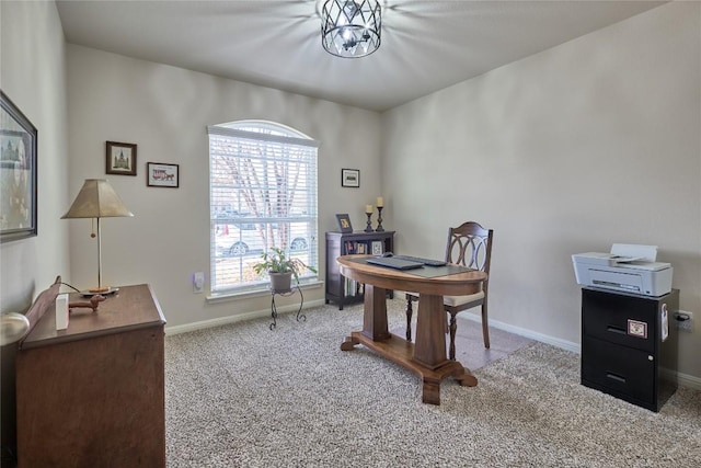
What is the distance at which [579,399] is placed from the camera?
2059mm

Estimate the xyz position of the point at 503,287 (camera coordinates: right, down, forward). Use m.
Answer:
(1.48, 0.52, 3.28)

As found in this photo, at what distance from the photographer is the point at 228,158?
3.47 metres

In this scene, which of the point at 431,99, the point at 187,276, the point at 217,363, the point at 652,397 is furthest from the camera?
the point at 431,99

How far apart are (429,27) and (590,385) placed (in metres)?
2.68

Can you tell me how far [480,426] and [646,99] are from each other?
2.44 m

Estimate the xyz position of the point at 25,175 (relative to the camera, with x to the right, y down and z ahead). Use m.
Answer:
(-1.40, -0.25, 1.46)

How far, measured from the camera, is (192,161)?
325 centimetres

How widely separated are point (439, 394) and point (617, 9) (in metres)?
2.81

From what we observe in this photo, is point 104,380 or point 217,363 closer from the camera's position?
point 104,380

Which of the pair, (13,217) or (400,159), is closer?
(13,217)

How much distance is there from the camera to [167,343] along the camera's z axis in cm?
298

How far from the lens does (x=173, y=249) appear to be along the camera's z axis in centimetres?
317

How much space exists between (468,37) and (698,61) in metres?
1.44

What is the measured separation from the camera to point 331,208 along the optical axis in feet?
13.8

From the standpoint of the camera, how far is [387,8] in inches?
88.4

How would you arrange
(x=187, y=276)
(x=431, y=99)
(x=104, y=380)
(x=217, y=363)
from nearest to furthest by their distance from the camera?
(x=104, y=380), (x=217, y=363), (x=187, y=276), (x=431, y=99)

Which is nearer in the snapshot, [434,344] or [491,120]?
[434,344]

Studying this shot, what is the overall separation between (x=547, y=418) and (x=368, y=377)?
1.06m

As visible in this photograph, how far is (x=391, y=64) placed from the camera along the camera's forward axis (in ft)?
10.1

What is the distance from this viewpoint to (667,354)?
206cm

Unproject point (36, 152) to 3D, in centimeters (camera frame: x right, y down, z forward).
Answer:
(-153, -40, 165)

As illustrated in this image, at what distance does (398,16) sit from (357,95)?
1602 millimetres
